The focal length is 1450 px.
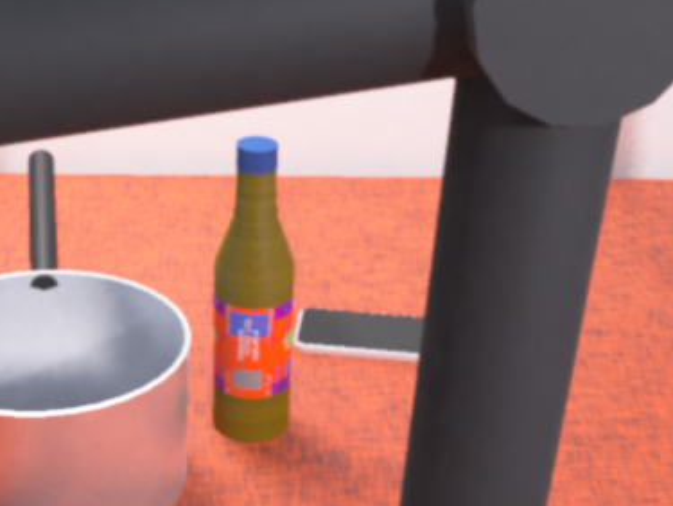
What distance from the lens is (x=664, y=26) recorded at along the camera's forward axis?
41.2 centimetres

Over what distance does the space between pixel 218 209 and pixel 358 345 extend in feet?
1.025

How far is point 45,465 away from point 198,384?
255 mm

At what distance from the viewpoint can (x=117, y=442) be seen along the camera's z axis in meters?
0.937

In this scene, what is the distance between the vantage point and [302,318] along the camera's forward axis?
1256 mm

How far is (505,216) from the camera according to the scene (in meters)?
0.448

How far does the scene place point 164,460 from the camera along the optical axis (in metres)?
0.982

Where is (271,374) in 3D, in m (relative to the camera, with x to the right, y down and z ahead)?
(-0.048, 0.090, 1.071)

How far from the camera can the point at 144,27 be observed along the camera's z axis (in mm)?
405

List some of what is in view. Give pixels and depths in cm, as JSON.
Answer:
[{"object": "phone", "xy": [359, 334], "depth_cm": 123.6}, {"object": "bottle", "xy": [253, 304], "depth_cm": 104.0}, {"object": "pot", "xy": [45, 366], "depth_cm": 111.1}]

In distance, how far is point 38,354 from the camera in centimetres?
110.5

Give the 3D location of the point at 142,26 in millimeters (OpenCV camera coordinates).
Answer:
(-54, -62, 405)

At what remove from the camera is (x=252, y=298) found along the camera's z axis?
103.8 centimetres
